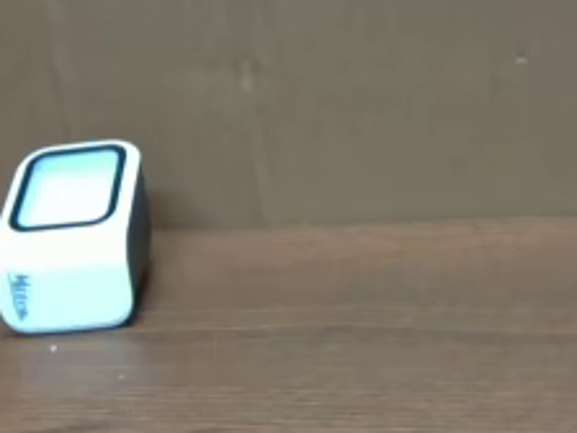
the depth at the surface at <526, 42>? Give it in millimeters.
Roughly 576 millimeters from the viewpoint.

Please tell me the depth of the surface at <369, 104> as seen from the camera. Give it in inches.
24.1 inches or so.

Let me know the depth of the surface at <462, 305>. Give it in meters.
It's 0.512 meters away.

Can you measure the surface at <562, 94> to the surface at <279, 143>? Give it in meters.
It comes to 0.204 meters.

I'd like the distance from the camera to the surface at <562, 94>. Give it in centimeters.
The surface at <562, 94> sits about 58.4 centimeters away.

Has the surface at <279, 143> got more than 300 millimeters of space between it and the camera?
Yes.

